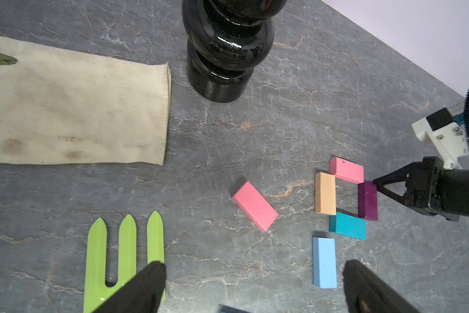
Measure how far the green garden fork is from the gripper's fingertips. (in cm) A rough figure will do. ~17cm
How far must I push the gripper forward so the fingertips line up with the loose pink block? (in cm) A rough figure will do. ~13cm
